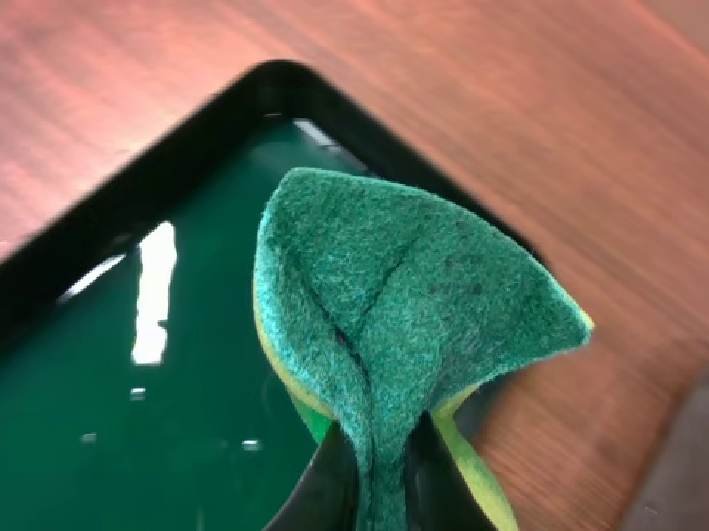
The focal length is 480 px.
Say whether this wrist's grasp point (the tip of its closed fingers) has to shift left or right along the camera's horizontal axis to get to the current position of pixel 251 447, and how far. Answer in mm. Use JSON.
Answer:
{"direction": "left", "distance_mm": 51}

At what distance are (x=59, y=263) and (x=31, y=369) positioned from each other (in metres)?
0.047

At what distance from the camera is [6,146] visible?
24.6cm

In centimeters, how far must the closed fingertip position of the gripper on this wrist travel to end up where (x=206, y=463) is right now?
14.4

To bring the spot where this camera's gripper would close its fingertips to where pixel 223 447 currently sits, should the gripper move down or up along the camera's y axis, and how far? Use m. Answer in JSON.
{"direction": "down", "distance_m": 0.046}

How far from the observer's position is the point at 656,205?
0.999 ft

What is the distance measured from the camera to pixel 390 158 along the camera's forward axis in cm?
24.6

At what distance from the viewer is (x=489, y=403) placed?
24.2cm

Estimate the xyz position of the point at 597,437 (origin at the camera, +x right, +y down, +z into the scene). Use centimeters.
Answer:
(12.9, 9.1, 24.5)

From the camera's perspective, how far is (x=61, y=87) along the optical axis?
0.262 m

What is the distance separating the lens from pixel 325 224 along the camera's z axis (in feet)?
0.341

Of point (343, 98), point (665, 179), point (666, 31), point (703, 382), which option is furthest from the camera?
point (666, 31)

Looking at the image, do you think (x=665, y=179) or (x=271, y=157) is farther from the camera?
(x=665, y=179)

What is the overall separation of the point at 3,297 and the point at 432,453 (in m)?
0.197

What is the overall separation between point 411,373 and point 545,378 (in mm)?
191

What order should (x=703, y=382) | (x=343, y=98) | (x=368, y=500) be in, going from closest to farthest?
(x=368, y=500) < (x=343, y=98) < (x=703, y=382)

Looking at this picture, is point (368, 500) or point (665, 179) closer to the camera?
point (368, 500)

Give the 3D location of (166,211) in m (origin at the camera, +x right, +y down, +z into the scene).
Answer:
(-0.092, -0.027, 0.243)

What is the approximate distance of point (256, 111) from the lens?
25.6 centimetres

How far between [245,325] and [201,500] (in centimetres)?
7.7

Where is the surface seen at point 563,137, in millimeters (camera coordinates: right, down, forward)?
(139, -85, 310)

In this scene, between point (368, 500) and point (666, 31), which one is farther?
point (666, 31)

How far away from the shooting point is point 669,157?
0.321 meters

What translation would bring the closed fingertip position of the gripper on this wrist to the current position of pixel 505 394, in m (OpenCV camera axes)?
(0.074, 0.033, 0.150)

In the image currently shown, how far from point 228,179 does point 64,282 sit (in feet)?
0.291

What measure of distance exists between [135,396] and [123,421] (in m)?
0.011

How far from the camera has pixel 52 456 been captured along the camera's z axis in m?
0.202
